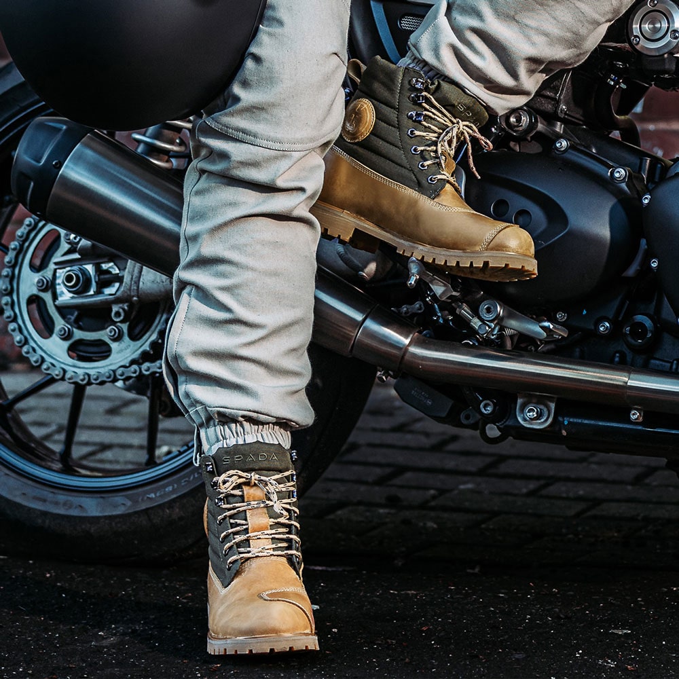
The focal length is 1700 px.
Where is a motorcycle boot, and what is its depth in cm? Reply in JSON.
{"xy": [415, 177], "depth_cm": 200.6}
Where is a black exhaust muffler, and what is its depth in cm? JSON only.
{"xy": [100, 191], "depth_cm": 218.2}
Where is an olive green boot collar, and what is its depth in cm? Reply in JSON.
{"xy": [405, 123], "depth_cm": 201.0}
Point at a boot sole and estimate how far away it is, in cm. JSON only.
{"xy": [427, 253], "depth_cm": 199.9}
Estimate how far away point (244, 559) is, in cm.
197.2
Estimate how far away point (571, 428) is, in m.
2.099
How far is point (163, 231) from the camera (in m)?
2.162
